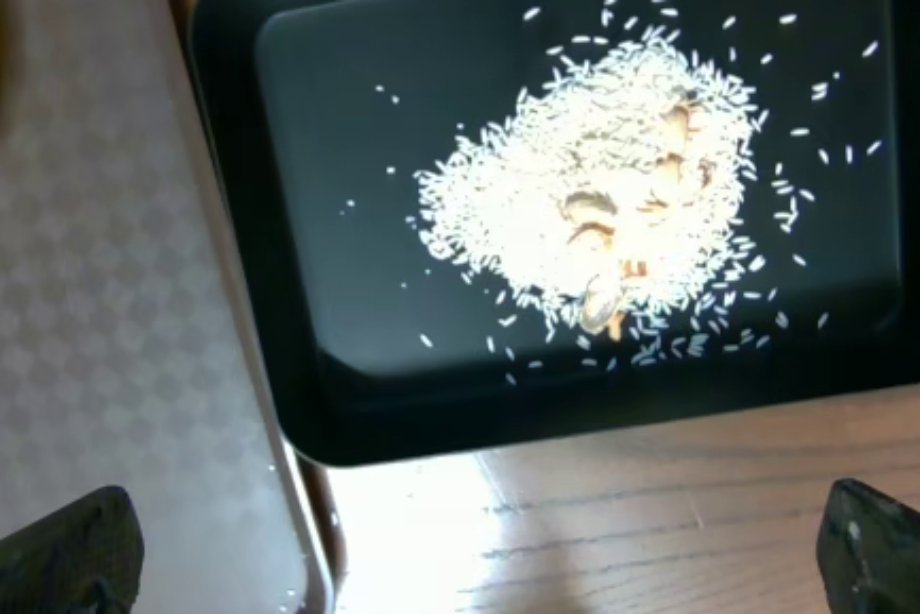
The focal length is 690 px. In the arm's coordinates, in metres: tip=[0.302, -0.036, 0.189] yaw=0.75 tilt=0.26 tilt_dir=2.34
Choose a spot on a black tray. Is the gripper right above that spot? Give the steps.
Black tray: at (389, 11)
Spot straight below the gripper: (470, 295)
Offset right in the image ~ -0.033 m
Offset up in the image ~ 0.114 m
Image right, in the arm's axes = (cos(yaw), sin(yaw)) = (cos(0.75), sin(0.75)) = (0.732, 0.682)
Image up, in the arm's axes = (-sin(yaw), cos(yaw)) = (-0.682, 0.732)
Move = offset right * image right + offset up * image up = -0.033 * (0.732, 0.682) + 0.114 * (-0.682, 0.732) = (-0.102, 0.061) m
Goal = tip + move = (0.302, -0.036) + (-0.102, 0.061) = (0.200, 0.025) m
Length of the move = sqrt((-0.102)**2 + 0.061**2) = 0.119 m
Lined up (within 0.02 m)? 0.119 >= 0.02, so no
